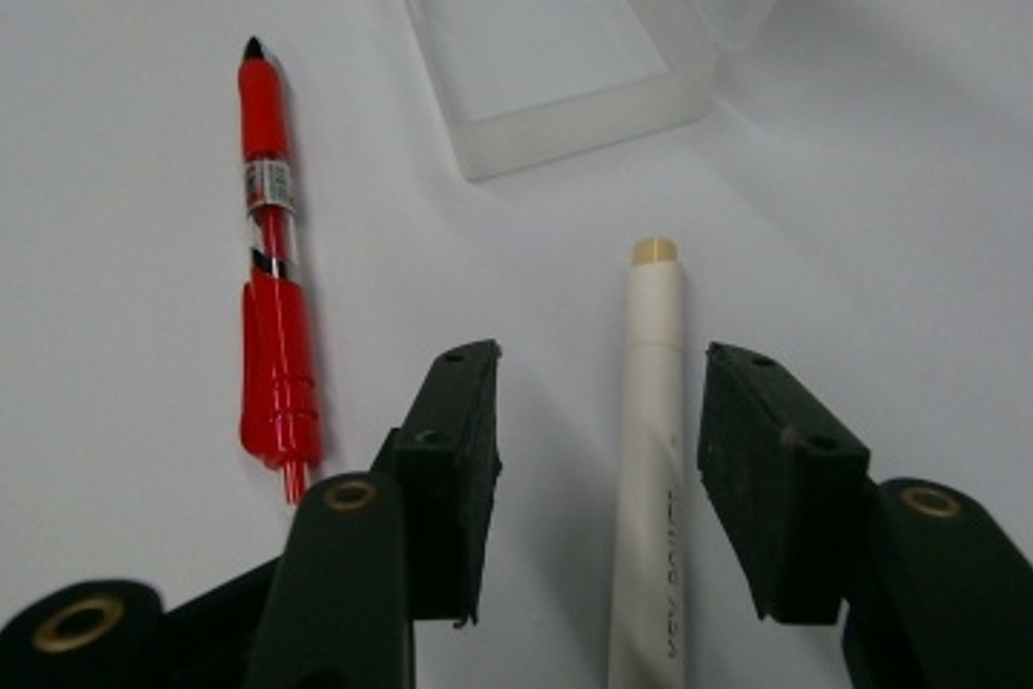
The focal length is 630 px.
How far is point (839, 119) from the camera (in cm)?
17.1
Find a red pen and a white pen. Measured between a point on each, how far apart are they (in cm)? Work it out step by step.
Red pen: at (274, 308), depth ≈ 14.3 cm
White pen: at (652, 432), depth ≈ 12.6 cm
Offset across the image ≈ 8.8 cm
Depth offset = 14.3 - 12.6 = 1.7 cm
Total distance = √(offset across the image² + depth offset²) = √(8.8² + 1.7²) = 9.0 cm
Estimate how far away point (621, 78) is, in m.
0.182
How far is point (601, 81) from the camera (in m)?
0.182
